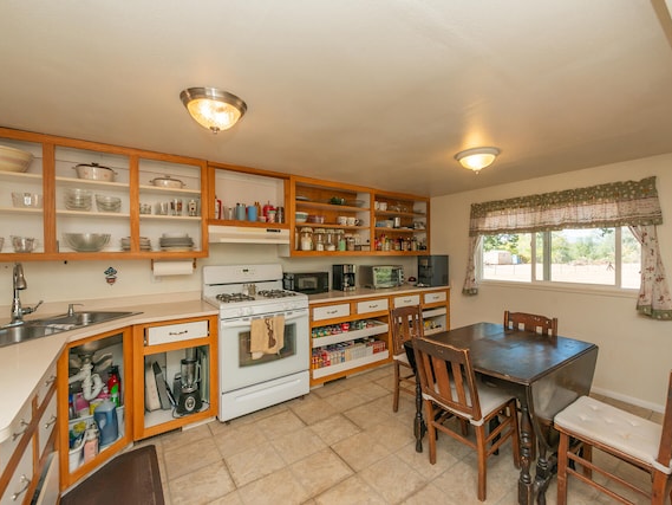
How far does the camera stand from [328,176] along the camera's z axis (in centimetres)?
346

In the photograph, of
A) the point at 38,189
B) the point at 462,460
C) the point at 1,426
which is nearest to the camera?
the point at 1,426

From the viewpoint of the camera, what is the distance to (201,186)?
9.45ft

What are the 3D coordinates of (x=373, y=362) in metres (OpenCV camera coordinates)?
(0.46, 1.30, 3.60)

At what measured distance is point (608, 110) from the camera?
1765 mm

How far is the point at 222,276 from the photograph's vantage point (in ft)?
10.4

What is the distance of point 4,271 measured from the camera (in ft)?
7.90

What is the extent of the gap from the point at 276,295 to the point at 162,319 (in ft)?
3.34

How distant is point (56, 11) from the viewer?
1.13m

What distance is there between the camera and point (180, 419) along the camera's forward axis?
2.49 metres

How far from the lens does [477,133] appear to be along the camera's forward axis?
7.01 feet

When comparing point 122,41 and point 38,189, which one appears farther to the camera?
point 38,189

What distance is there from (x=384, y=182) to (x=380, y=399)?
2416mm

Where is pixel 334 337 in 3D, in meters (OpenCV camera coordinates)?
(0.00, 0.92, 3.31)

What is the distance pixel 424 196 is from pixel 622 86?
9.99 ft

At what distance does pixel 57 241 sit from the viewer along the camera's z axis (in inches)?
94.6

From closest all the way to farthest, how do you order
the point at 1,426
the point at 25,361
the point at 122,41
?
the point at 1,426, the point at 122,41, the point at 25,361

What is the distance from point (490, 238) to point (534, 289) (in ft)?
2.78

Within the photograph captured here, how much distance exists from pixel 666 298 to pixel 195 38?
3.88 metres

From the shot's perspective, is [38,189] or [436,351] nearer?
[436,351]

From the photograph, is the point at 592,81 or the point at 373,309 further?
the point at 373,309

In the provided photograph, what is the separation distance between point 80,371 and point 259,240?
5.45 ft

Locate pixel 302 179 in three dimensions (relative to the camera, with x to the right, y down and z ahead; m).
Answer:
(-0.36, -0.82, 3.43)
